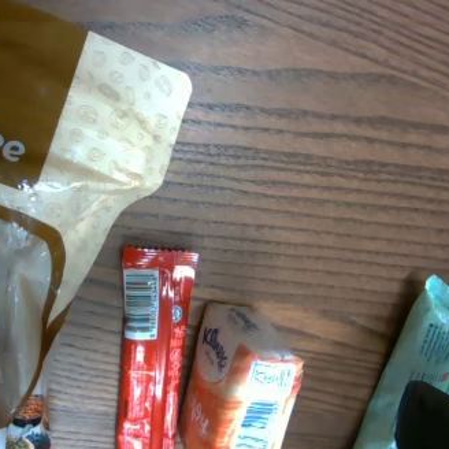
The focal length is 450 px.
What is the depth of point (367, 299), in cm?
23.6
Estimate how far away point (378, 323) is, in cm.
24.2
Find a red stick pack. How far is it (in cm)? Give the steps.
Position in the image: (156, 268)
Opposite edges: (122, 369), (181, 371)
Span in pixels = sqrt((181 - 122)^2 + (371 - 369)^2) = 59 px
Physical span ≈ 2.7 cm
Distance = focal length * physical span / span in pixels = 450 * 2.7 / 59 = 20.6 cm
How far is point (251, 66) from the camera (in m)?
0.191
